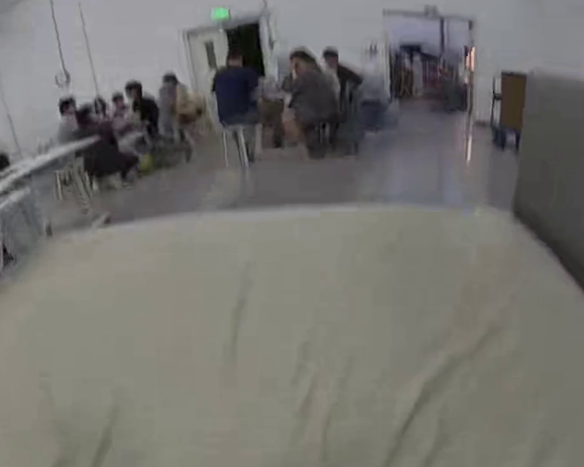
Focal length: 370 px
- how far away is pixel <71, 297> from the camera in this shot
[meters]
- Somewhere near 0.921 m.
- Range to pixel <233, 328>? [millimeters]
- It's roughly 720 mm from the lens.
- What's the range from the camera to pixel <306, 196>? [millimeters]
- That's 3024 mm.
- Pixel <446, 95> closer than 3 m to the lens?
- nope
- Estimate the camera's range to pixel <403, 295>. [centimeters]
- I'd estimate 77.7 cm.
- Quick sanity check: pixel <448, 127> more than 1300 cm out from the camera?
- nope
